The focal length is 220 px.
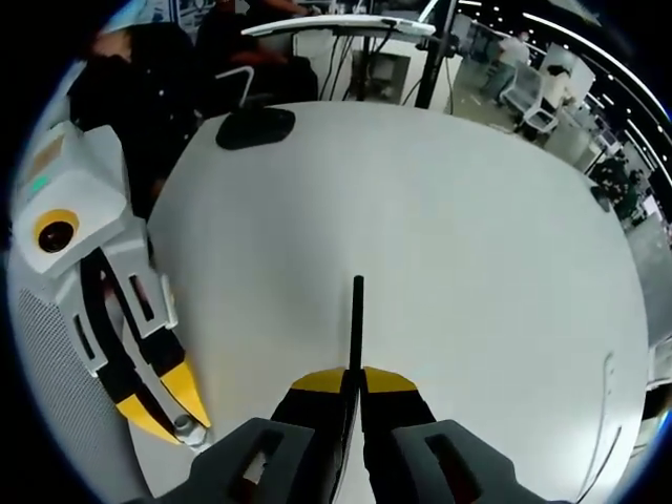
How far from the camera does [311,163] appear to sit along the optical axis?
206 mm

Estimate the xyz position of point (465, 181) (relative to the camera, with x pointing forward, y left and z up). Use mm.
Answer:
(215, -136, 91)

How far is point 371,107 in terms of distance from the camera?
10.58 inches

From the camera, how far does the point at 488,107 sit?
6.849 feet

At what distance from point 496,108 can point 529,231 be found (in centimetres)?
357.5

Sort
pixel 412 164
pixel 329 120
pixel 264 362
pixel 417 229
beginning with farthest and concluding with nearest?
pixel 329 120
pixel 412 164
pixel 417 229
pixel 264 362

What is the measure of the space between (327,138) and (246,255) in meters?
0.162

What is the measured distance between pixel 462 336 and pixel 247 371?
153 mm

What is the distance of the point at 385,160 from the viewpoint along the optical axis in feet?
0.707

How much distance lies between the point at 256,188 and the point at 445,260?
0.587 feet

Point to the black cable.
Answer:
(357,316)

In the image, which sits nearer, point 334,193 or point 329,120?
point 334,193

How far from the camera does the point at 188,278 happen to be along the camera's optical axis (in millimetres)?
147

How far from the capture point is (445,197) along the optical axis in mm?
199

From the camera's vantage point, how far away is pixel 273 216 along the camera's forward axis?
0.576ft

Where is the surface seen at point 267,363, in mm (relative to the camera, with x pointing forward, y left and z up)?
(127, 51, -67)

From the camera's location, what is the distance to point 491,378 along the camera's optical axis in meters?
0.127

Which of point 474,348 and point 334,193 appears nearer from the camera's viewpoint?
point 474,348
